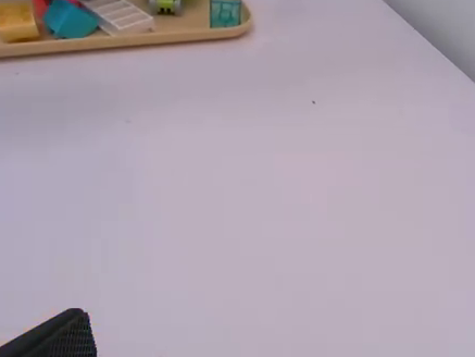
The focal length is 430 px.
If you packed items into a bag while scanning the picture left to right, would the yellow block seen at (x=13, y=19) go in after the teal block seen at (x=225, y=10)?
no
If the arm adds an item to the right end of the row formed by the teal block seen at (x=225, y=10) and the yellow block seen at (x=13, y=19), which one does it go next to, the teal block seen at (x=225, y=10) or the yellow block seen at (x=13, y=19)?
the teal block
